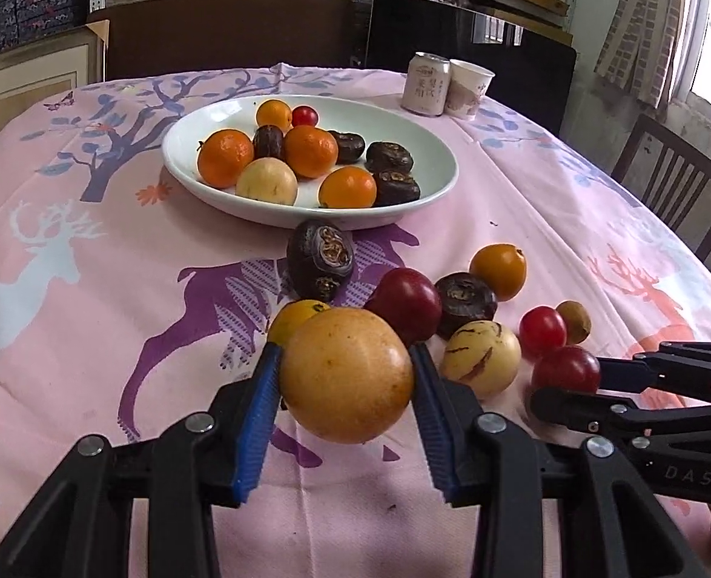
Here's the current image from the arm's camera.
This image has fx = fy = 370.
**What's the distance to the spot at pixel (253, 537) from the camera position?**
11.8 centimetres.

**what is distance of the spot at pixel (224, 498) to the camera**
6.5 centimetres.

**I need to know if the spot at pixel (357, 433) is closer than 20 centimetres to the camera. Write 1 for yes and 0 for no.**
1

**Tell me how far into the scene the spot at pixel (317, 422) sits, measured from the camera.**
10.6 centimetres.

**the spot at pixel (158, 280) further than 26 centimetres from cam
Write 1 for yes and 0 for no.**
0

